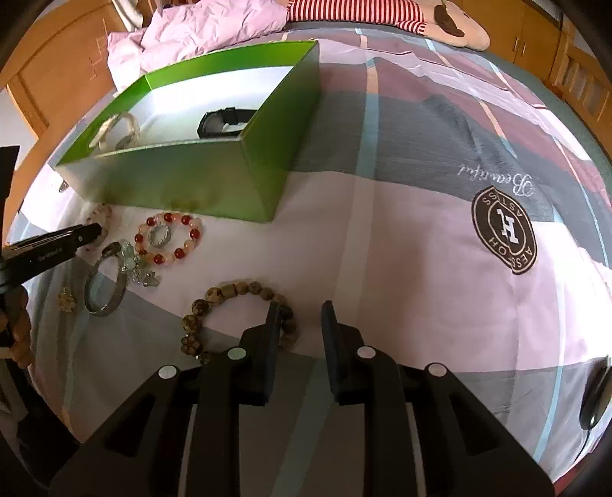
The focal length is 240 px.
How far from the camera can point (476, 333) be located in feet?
0.367

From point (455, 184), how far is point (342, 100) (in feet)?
0.513

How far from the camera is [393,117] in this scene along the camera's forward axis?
20.9 centimetres

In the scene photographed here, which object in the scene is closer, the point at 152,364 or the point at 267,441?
the point at 267,441

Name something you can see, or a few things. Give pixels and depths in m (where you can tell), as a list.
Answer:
- green box (183,184): 0.136 m
- silver bangle (105,283)
- brown bead bracelet (237,290)
- striped plush toy (364,12)
- black watch (226,118): 0.199 m
- red bead bracelet (168,239)

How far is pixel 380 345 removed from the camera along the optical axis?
4.66 inches

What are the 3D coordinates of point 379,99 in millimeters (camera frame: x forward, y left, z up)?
(228, -91, 178)

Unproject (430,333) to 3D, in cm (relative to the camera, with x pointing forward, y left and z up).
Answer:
(11.7, -7.6, -5.0)

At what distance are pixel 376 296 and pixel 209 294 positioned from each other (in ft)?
0.334

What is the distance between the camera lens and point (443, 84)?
258mm

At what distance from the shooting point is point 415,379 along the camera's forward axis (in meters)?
0.068

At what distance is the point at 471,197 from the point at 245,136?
17.8 centimetres

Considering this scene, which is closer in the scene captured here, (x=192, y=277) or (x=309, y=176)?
(x=192, y=277)

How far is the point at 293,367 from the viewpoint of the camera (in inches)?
4.61

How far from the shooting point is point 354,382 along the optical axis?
0.068 metres

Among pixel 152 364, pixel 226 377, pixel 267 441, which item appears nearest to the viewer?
pixel 226 377

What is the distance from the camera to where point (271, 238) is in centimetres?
15.4

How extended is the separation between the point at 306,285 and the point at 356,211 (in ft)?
0.205
